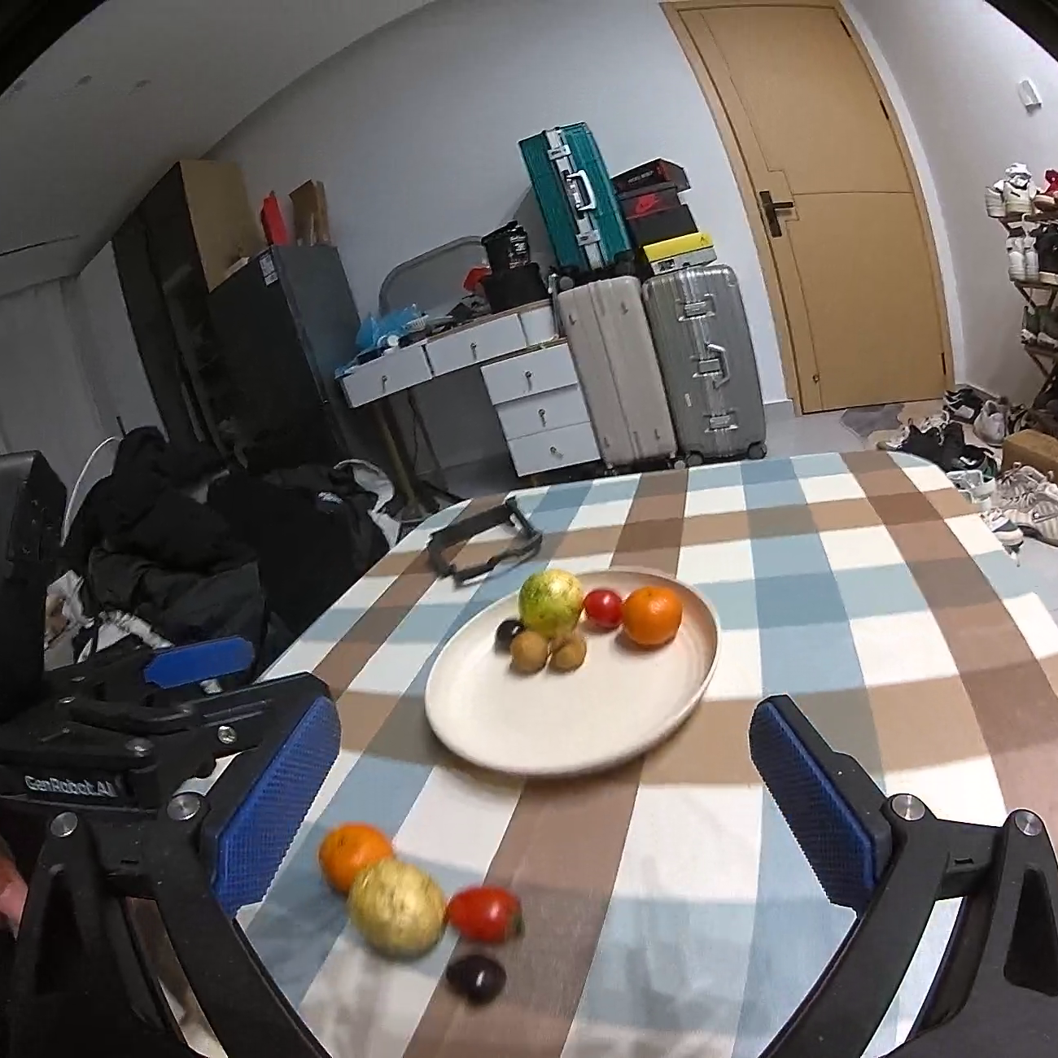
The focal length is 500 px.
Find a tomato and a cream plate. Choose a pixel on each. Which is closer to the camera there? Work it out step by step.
Tomato: at (483, 913), depth ≈ 17.4 cm
Cream plate: at (522, 723), depth ≈ 30.7 cm
Depths: 17.4 < 30.7
Closer: tomato
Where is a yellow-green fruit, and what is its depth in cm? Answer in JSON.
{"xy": [395, 907], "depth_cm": 16.8}
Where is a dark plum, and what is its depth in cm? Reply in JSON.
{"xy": [475, 975], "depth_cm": 15.0}
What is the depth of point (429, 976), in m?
0.167
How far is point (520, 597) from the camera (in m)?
0.372
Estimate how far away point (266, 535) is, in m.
0.783
